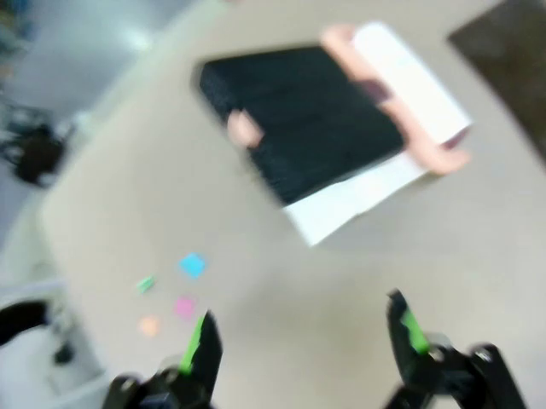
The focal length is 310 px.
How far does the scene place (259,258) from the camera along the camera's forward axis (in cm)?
27.7

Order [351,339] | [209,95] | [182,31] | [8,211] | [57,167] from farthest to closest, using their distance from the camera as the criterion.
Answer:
[8,211] > [57,167] > [182,31] > [351,339] > [209,95]

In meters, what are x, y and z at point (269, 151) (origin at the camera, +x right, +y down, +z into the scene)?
(-0.002, -0.022, 0.118)

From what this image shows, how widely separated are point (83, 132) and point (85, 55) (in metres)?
0.590

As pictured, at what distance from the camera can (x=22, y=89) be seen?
190.3 centimetres

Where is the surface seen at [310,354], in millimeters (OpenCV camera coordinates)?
(33, 133, 261)

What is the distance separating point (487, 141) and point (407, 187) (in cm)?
8.8

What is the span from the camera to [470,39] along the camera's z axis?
21.6cm

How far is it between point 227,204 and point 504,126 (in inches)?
10.60

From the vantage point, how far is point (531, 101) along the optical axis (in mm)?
197

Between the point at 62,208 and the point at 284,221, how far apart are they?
321 millimetres

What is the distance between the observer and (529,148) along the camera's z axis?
0.679 ft

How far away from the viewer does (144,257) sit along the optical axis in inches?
12.46

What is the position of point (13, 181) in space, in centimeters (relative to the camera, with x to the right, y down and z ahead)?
(-217.4, -23.6, 191.6)

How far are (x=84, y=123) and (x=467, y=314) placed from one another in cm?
211.2

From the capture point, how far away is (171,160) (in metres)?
0.308

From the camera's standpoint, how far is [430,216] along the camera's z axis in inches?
9.25

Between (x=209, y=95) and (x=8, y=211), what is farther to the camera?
(x=8, y=211)

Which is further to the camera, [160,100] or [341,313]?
[160,100]

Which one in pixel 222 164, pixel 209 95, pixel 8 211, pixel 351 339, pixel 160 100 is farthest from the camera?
pixel 8 211

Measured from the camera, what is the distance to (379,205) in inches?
9.76

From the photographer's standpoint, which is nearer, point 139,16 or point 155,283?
point 155,283

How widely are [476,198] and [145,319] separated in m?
0.356
